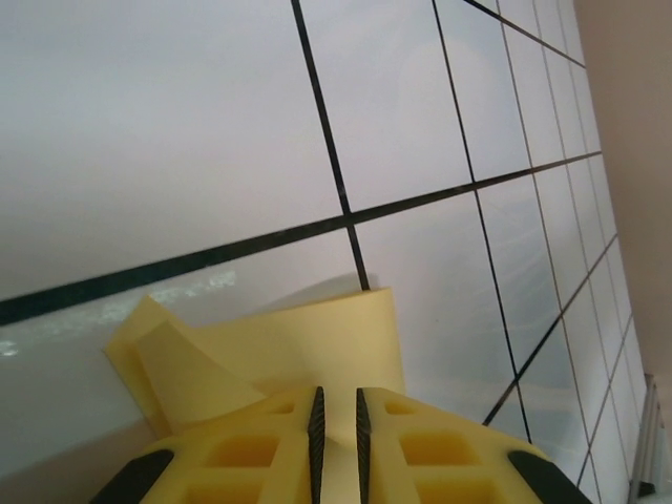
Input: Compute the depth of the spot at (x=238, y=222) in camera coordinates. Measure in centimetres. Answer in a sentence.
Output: The distance from the camera to the spot at (x=238, y=222) is 9.8 centimetres.
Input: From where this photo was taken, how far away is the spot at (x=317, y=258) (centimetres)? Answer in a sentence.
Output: The spot at (x=317, y=258) has a depth from the camera of 11.6 centimetres.
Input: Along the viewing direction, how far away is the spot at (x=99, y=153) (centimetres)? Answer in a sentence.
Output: In camera coordinates, the spot at (x=99, y=153) has a depth of 7.7 centimetres.
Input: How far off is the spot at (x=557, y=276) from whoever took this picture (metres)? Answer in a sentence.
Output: The distance between the lens and the spot at (x=557, y=276) is 0.287 metres.
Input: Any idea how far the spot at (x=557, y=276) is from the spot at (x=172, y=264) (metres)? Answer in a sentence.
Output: The distance of the spot at (x=557, y=276) from the spot at (x=172, y=264) is about 0.277 metres.
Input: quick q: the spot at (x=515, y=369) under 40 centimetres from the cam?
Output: yes
